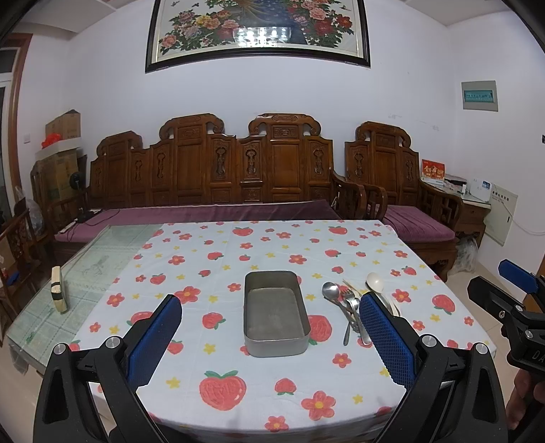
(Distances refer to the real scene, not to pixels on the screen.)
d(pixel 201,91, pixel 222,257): 1.36 m
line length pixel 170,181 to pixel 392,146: 1.76 m
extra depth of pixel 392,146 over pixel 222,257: 0.83 m
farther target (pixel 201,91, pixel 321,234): pixel 201,91
